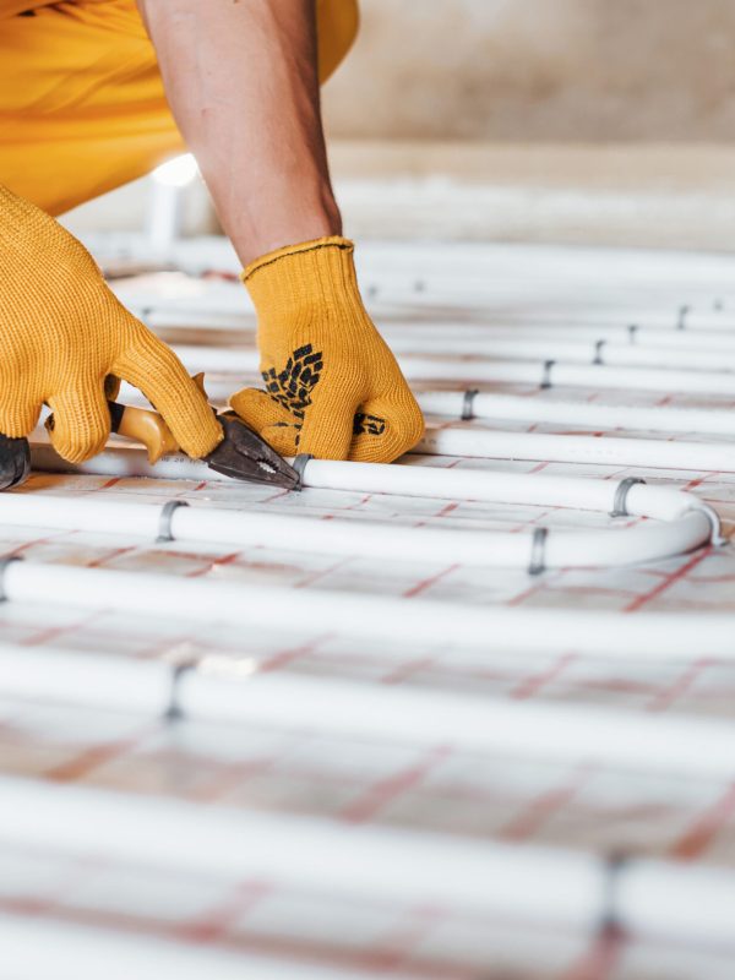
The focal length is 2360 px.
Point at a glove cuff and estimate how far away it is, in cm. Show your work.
Pixel: (303, 276)
Opposite edges: (248, 288), (353, 265)
Size in the image = √((353 - 248)² + (288 - 265)²) = 107 px
Physical size ≈ 7.0 cm
Distance from the camera = focal length × physical size / size in the image = 2360 × 7.0 / 107 = 154.4 cm
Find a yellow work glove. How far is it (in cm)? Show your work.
Pixel: (324, 361)
Opposite edges: (282, 249), (360, 459)
Size in the image = √((360 - 282)² + (459 - 249)²) = 224 px
Physical size ≈ 14.5 cm
Distance from the camera = focal length × physical size / size in the image = 2360 × 14.5 / 224 = 152.8 cm
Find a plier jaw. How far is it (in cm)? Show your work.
Pixel: (250, 457)
Opposite edges: (217, 420), (300, 488)
Size in the image = √((300 - 217)² + (488 - 420)²) = 107 px
Physical size ≈ 6.6 cm
Distance from the camera = focal length × physical size / size in the image = 2360 × 6.6 / 107 = 145.6 cm
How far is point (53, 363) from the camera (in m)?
1.418
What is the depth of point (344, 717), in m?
1.117
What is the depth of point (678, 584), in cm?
127.9
